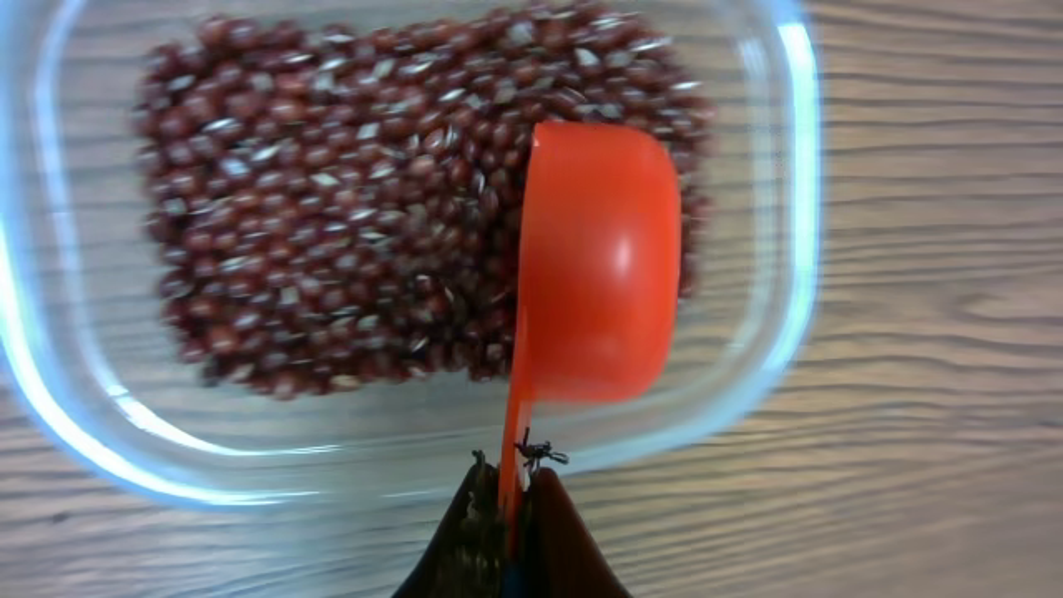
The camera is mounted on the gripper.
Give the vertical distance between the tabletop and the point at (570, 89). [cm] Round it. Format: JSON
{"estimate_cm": 4}
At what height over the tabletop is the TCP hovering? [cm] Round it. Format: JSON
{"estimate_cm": 9}
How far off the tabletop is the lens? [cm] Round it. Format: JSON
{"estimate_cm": 18}
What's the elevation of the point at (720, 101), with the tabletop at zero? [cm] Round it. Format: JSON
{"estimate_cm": 0}
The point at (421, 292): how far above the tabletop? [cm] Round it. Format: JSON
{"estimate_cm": 3}
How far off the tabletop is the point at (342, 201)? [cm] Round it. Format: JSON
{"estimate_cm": 3}
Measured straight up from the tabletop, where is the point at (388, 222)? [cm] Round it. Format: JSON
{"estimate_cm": 3}
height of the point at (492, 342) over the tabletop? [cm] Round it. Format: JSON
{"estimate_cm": 3}
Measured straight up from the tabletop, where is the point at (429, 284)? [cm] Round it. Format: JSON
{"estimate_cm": 3}
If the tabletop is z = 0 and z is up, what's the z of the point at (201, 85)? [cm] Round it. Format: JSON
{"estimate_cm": 3}
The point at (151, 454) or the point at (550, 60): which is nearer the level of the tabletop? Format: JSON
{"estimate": "point at (151, 454)"}
